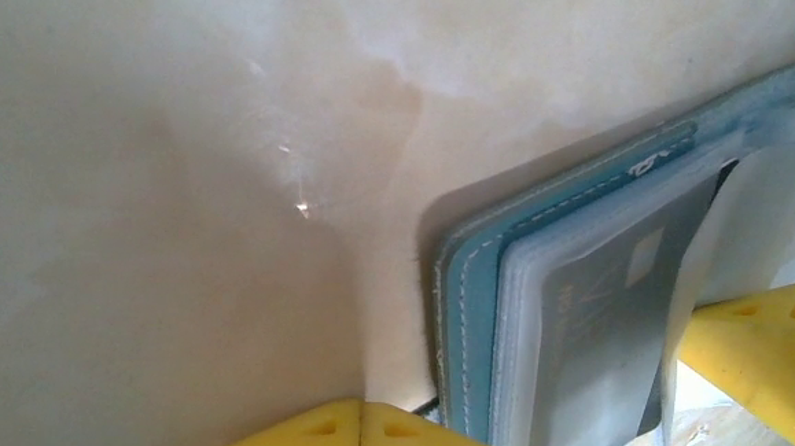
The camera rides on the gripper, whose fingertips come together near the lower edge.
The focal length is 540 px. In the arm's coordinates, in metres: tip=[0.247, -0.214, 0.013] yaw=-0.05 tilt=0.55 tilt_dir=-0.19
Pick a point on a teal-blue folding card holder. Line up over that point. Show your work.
Teal-blue folding card holder: at (468, 312)
Going straight down, the gripper lands at: (356, 423)
Gap right in the image ≈ 0.018 m
Gap up in the image ≈ 0.021 m
Image right, in the arm's axes = (cos(yaw), sin(yaw)) = (cos(-0.05), sin(-0.05)) = (0.999, -0.050)
Image up, in the arm's axes = (-sin(yaw), cos(yaw)) = (0.050, 0.999)
Move = gap right × image right + gap up × image up = 0.018 × (0.999, -0.050) + 0.021 × (0.050, 0.999) = (0.019, 0.020) m
Goal = tip + move = (0.247, -0.214) + (0.019, 0.020) = (0.266, -0.194) m
Length of the move = √(0.019² + 0.020²) = 0.028 m
Already lined up (within 0.02 m)? 0.028 ≥ 0.02, so no
